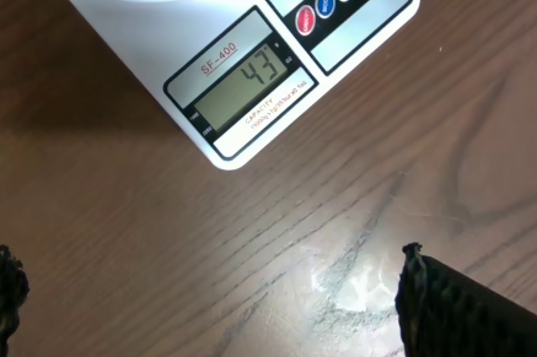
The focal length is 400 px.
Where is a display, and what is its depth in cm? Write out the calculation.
Pixel: (262, 69)
Edges: (205, 117), (277, 56)
Span in pixels = sqrt((277 - 205)**2 + (117 - 56)**2) = 94 px
True span ~ 5.1 cm
Depth = focal length * true span / span in pixels = 400 * 5.1 / 94 = 21.7 cm
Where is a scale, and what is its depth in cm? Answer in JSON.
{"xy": [242, 5], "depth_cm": 21.3}
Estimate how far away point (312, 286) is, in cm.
23.6
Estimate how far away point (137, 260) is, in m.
0.233
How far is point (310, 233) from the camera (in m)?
0.236
